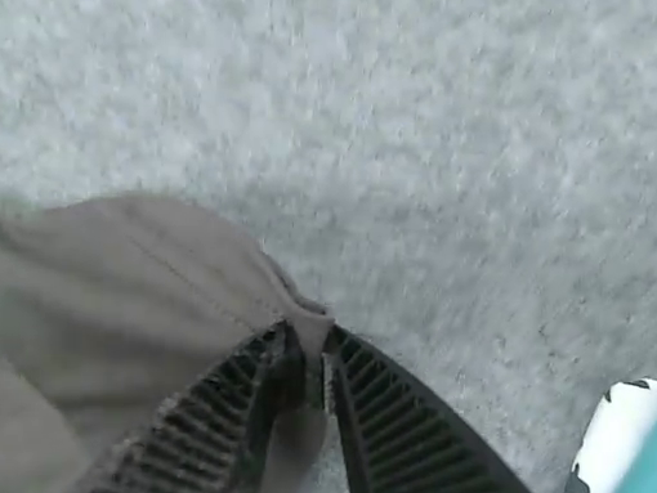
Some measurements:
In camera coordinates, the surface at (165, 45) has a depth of 18.9 cm.
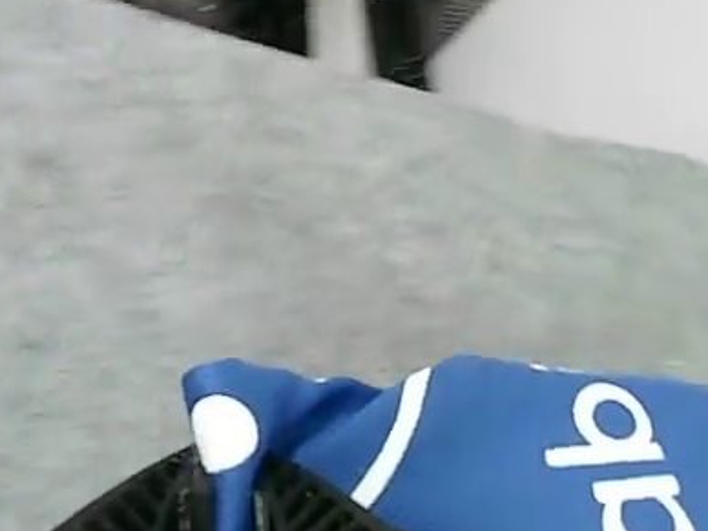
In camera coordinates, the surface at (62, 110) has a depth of 26.9 cm.
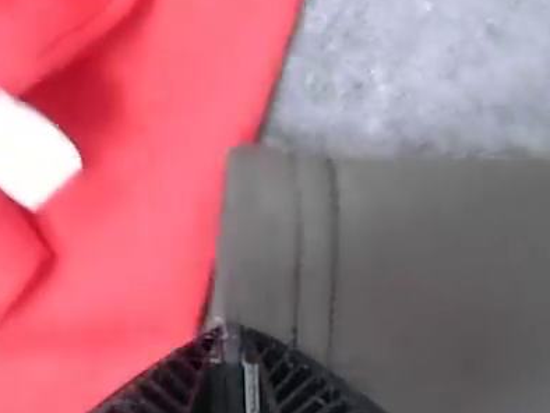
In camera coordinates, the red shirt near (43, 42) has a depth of 10.1 cm.
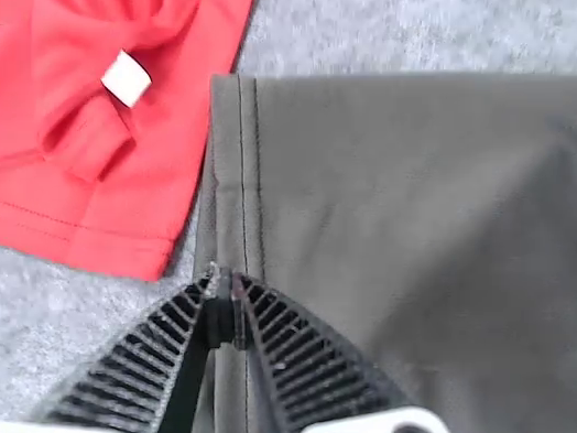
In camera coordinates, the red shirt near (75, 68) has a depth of 19.9 cm.
